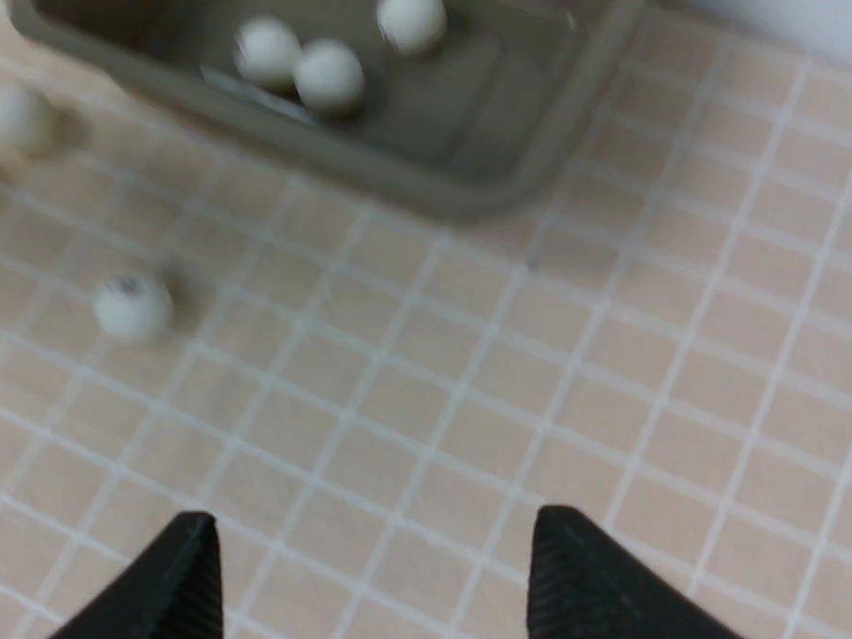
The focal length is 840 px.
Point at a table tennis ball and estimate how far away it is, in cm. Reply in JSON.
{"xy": [330, 82], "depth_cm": 48.6}
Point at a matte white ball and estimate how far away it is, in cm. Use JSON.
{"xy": [135, 306], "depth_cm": 44.3}
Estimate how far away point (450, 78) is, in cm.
51.6
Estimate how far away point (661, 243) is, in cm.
47.2
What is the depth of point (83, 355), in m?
0.469
